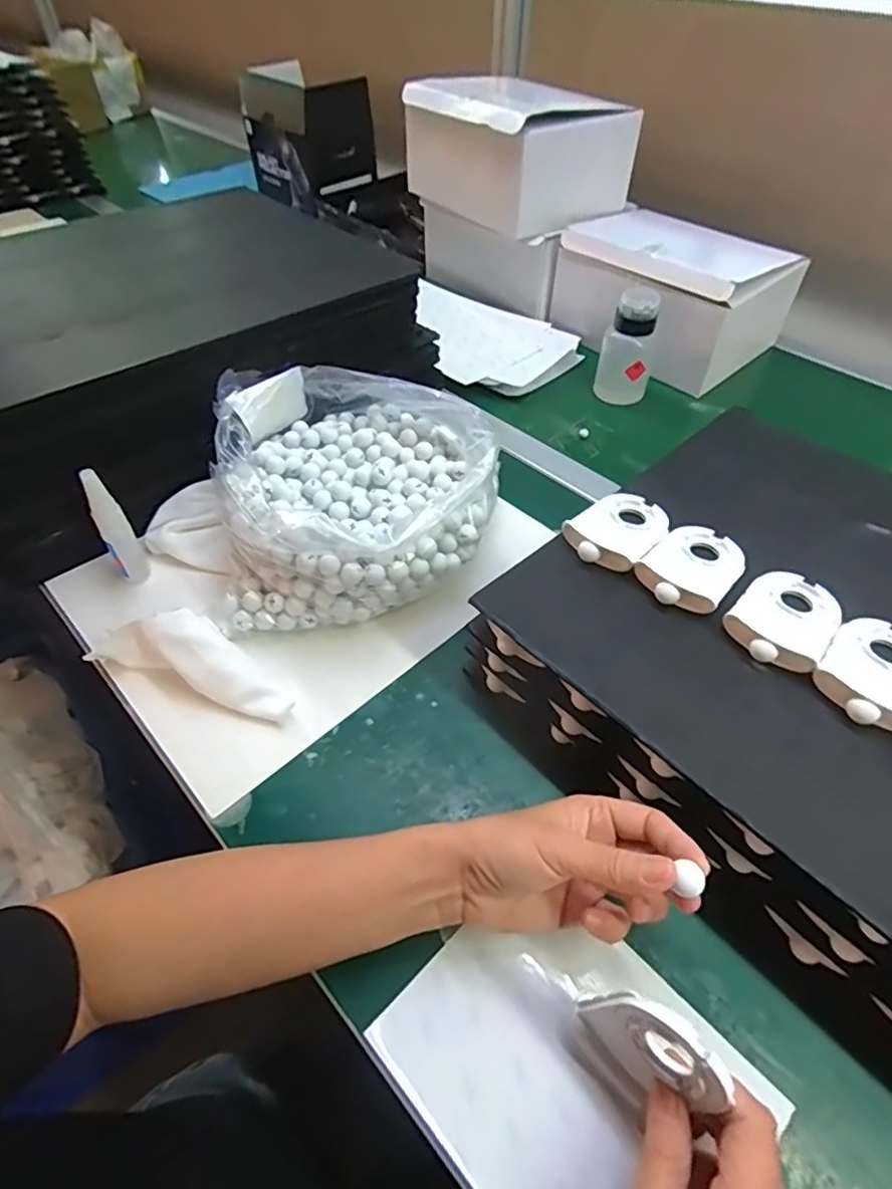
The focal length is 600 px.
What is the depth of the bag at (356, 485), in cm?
51.5
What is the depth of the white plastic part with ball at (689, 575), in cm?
42.7
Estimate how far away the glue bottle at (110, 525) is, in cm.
49.1
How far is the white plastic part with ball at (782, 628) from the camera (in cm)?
39.8
